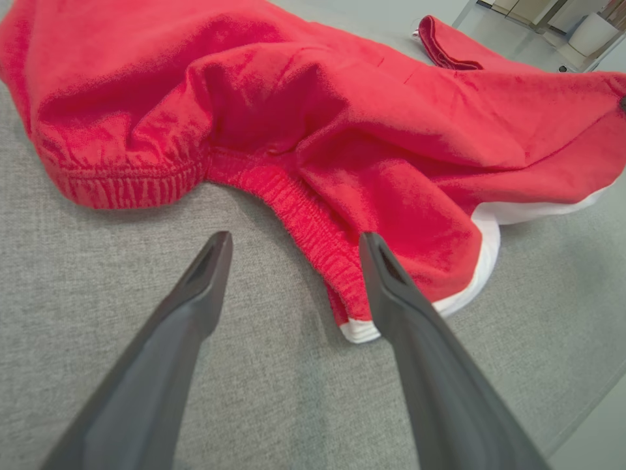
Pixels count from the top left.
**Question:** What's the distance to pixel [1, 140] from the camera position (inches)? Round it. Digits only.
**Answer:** 4

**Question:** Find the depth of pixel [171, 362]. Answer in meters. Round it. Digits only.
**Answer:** 0.06

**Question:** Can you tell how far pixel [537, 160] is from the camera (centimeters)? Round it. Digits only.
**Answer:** 20

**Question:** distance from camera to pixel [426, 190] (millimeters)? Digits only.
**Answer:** 144

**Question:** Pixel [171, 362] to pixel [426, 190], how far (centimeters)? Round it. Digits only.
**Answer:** 12

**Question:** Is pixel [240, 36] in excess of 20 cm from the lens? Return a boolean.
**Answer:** False

